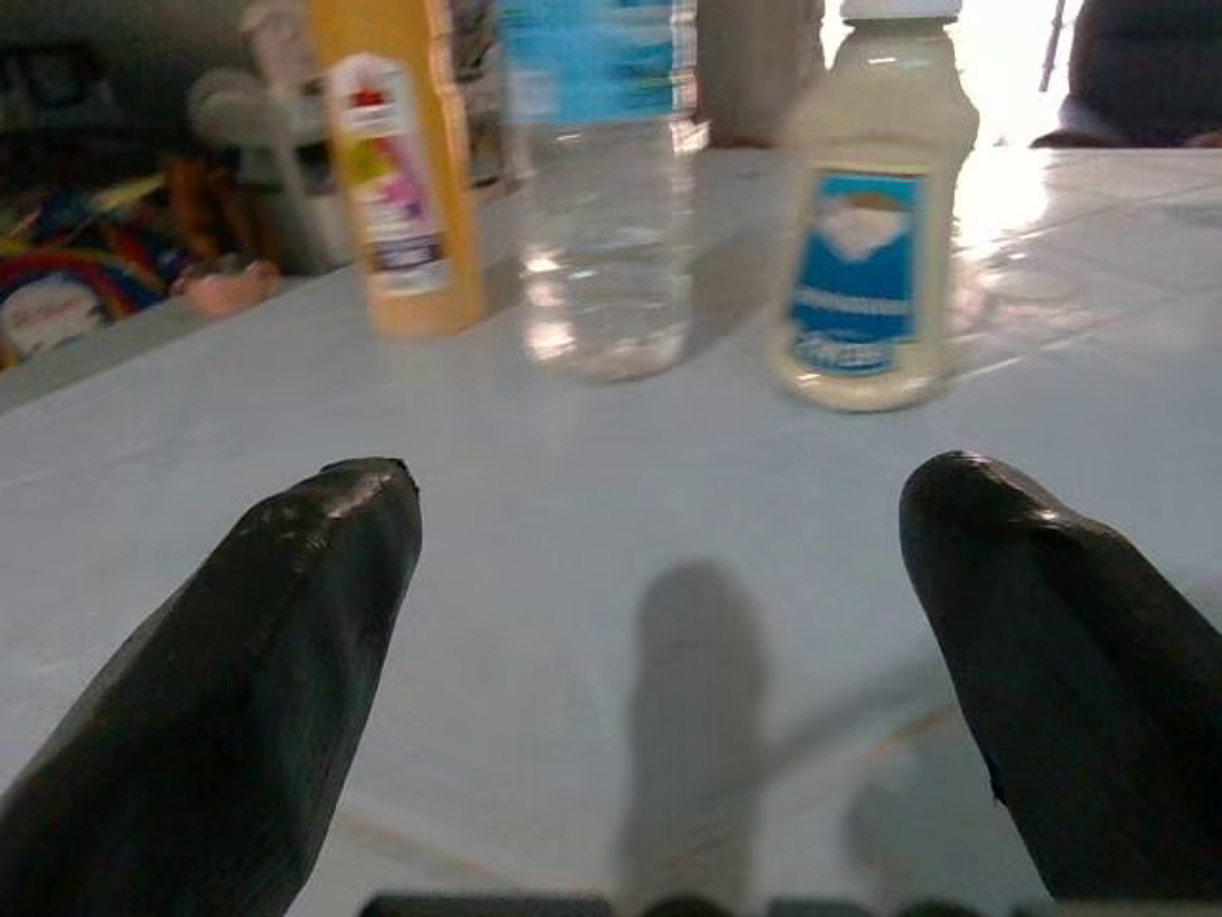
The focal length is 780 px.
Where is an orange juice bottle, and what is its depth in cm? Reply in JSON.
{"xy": [392, 96], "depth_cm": 30.3}
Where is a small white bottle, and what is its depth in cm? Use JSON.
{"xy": [884, 132], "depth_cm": 22.5}
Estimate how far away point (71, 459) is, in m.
0.26
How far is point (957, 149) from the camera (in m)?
0.22
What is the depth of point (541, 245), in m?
0.29
